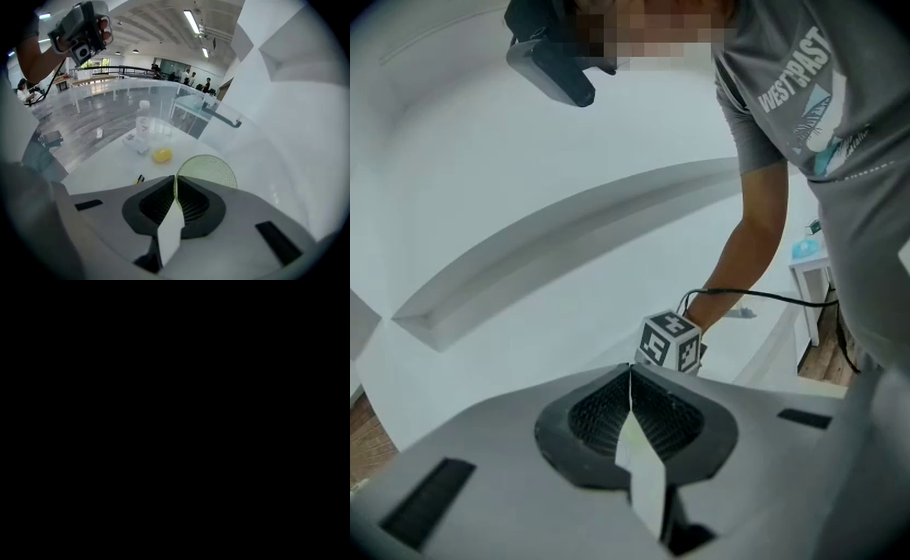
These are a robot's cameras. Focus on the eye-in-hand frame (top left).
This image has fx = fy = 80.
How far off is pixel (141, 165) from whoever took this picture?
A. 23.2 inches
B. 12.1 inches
B

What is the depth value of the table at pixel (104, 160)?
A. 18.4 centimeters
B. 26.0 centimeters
B

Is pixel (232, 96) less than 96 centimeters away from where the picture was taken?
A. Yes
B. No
A

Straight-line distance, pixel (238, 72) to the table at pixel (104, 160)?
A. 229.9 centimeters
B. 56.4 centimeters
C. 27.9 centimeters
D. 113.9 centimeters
D

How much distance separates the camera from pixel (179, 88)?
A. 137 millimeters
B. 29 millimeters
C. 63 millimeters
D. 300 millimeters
D

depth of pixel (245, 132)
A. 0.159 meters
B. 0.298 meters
B

